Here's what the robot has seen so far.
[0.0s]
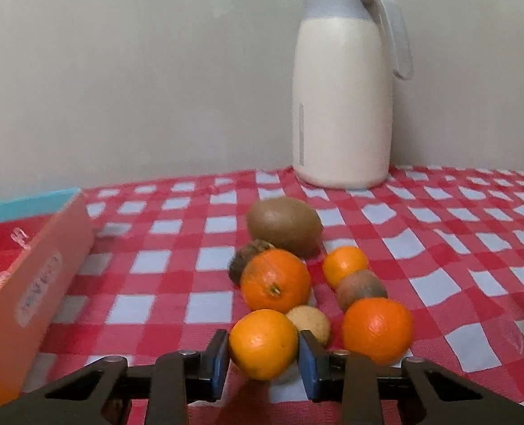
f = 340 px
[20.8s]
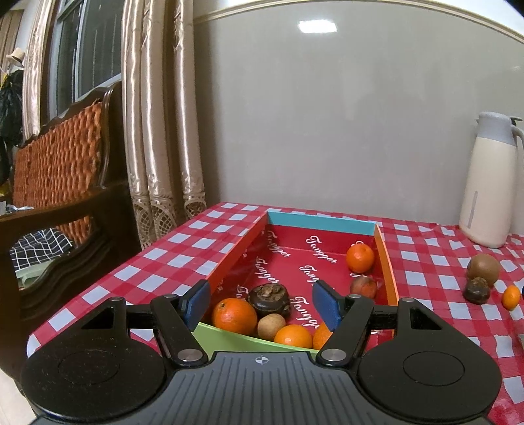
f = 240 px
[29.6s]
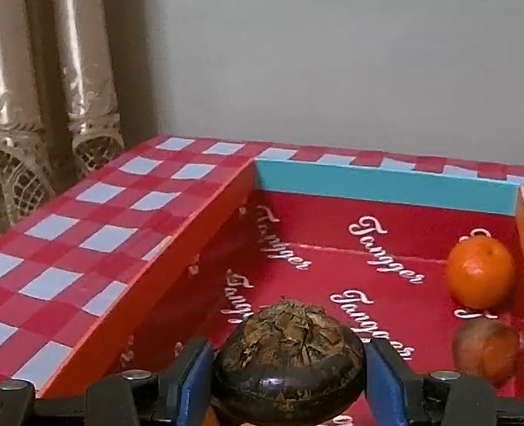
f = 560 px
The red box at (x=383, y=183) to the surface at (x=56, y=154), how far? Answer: 39.9 centimeters
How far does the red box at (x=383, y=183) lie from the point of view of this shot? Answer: 33.2 centimeters
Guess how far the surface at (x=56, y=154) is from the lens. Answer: 59.2 centimeters
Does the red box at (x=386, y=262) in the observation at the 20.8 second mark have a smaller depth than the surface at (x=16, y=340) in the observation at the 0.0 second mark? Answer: no
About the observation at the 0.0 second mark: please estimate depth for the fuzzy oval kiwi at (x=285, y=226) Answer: 24.2 centimeters
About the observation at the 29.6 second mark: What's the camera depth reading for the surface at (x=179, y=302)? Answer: 26.8 centimeters
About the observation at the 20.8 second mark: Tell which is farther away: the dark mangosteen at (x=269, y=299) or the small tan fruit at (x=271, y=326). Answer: the dark mangosteen
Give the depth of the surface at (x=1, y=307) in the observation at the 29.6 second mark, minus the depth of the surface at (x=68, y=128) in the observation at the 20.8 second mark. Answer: -34.2 centimeters
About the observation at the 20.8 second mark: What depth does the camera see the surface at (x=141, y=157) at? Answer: 54.0 centimeters
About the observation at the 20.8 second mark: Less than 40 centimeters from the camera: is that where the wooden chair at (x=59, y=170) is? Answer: no
